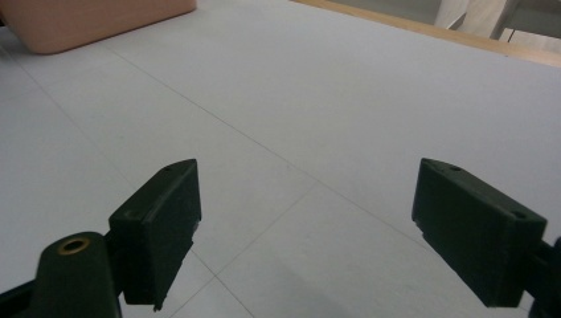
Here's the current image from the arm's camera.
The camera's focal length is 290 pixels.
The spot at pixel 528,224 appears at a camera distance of 6.4 centimeters.
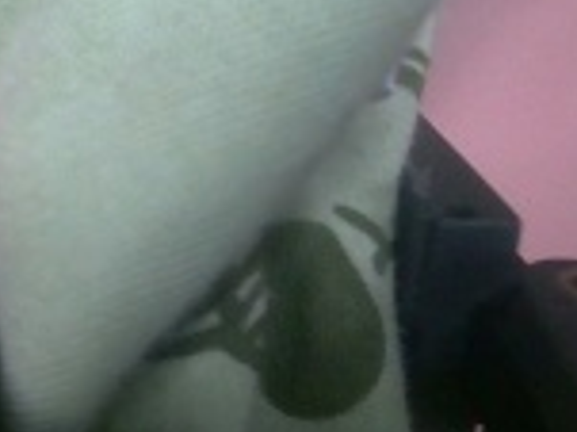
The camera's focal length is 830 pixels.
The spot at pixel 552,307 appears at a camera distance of 8.0 centimeters.
